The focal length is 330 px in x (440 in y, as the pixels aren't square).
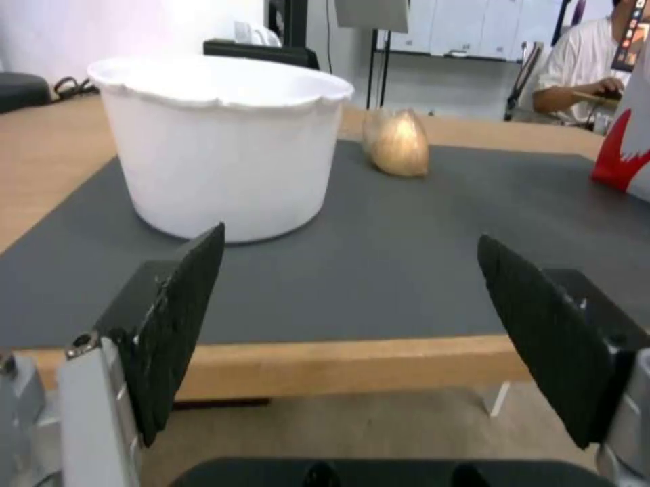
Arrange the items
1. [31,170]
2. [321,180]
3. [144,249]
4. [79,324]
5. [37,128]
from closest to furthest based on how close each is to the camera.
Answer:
[79,324], [144,249], [321,180], [31,170], [37,128]

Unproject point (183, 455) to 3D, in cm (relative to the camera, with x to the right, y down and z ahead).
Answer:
(-42.4, 47.5, 97.3)

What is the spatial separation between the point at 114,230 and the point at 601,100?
6.858ft

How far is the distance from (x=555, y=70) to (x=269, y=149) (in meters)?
2.192

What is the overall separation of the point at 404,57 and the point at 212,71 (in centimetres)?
292.2

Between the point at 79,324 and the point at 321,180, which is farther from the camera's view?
the point at 321,180

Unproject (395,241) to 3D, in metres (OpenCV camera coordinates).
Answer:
(0.068, -0.002, 0.319)

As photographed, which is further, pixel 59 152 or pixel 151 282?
pixel 59 152

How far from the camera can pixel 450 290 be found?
26.6 cm

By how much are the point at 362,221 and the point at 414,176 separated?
158 millimetres

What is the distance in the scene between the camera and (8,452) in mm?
68

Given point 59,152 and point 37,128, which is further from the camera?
point 37,128

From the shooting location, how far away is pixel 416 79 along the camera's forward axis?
3052mm

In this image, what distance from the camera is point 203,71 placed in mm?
400

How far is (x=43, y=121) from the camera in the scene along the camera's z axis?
0.503 metres

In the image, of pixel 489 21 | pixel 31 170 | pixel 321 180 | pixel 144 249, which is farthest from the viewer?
pixel 489 21

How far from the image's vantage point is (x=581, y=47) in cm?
179.5

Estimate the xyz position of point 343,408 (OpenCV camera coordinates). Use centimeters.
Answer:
(6.6, 42.8, 113.6)

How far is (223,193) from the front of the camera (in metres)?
0.257

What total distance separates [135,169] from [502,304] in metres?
0.269

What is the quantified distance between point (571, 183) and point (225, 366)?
1.855ft

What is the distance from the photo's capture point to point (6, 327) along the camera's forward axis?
192 millimetres

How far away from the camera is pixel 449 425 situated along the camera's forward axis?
3.686 ft
